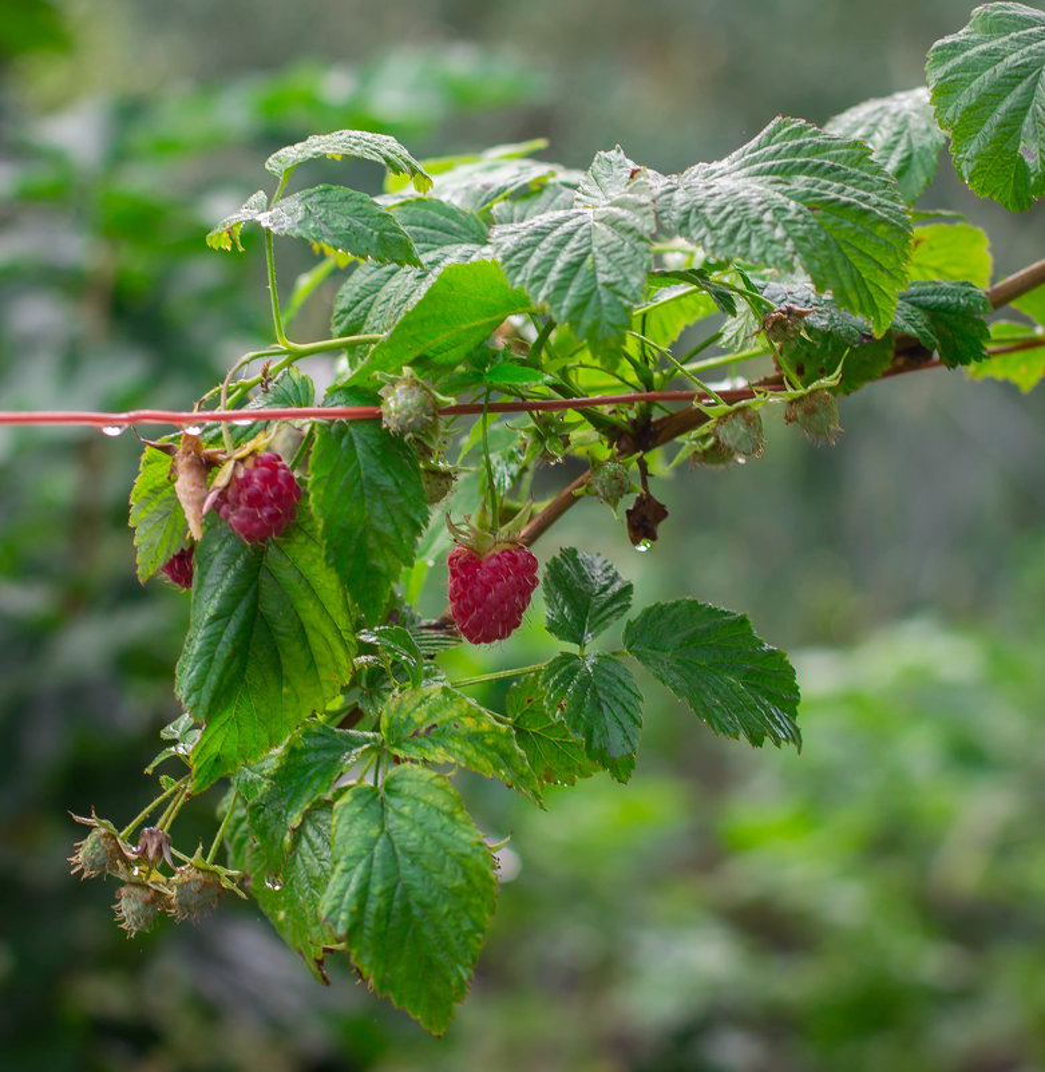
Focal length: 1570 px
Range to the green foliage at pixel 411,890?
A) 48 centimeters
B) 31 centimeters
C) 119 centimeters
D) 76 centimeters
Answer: B)
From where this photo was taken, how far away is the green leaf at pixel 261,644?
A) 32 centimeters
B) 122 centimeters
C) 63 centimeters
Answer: A)
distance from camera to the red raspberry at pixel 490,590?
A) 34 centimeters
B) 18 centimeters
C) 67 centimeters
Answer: A)
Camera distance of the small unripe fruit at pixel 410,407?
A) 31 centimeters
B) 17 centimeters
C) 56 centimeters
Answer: A)
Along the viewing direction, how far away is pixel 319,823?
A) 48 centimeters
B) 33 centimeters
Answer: B)
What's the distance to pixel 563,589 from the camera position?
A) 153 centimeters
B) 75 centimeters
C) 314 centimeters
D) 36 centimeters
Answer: D)
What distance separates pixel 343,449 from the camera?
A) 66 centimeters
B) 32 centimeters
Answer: B)
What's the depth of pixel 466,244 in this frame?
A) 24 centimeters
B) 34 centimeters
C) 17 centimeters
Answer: B)
